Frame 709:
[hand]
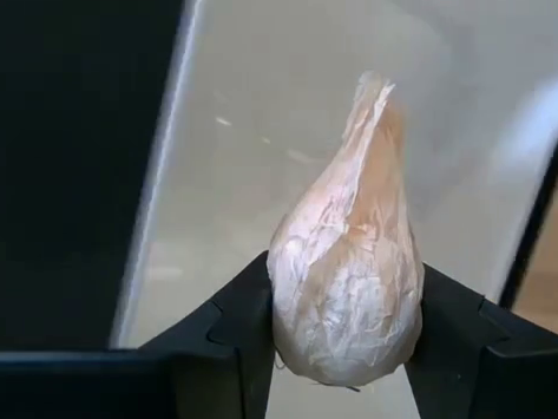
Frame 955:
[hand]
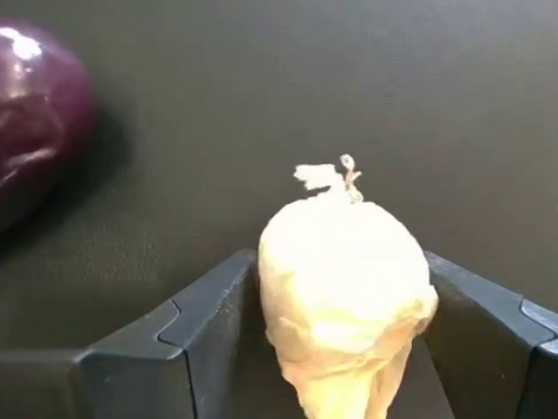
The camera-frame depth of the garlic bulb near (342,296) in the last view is eight centimetres.
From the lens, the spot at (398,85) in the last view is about twelve centimetres away.
